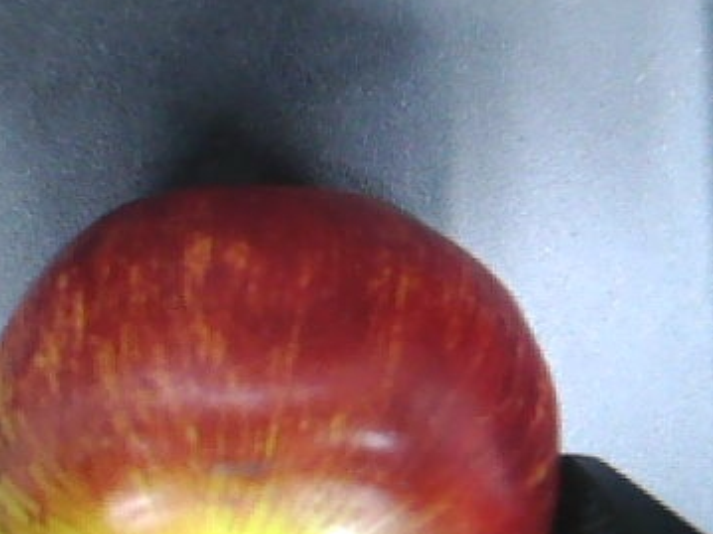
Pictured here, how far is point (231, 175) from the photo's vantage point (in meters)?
0.16

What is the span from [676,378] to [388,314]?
0.327 feet

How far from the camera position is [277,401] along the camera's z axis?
0.09 metres

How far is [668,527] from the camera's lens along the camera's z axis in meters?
0.10

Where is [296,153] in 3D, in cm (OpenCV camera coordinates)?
(-1.0, -1.9, 16.3)

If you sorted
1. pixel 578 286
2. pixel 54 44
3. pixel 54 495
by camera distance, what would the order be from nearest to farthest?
pixel 54 495, pixel 54 44, pixel 578 286

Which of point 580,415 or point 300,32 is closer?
point 300,32

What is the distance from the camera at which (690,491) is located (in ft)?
0.63

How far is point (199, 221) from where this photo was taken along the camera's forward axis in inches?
4.20

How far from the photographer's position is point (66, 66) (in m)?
0.15

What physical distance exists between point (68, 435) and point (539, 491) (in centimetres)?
4.9

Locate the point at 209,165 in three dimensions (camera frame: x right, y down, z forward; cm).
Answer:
(-2.4, -1.7, 16.2)

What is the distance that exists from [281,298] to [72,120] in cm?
7.6

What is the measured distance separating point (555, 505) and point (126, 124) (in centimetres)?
9.0

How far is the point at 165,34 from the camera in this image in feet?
0.51

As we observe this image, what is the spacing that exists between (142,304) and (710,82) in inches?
4.24

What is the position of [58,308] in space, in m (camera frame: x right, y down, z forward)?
(-0.031, 0.004, 0.102)

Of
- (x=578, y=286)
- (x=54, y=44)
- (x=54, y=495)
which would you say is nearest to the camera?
(x=54, y=495)

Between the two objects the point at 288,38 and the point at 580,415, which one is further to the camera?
the point at 580,415

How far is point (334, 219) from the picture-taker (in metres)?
0.11

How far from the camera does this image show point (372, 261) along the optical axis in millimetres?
104

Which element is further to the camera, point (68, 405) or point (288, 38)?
point (288, 38)

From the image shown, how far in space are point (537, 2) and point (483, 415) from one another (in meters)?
0.08
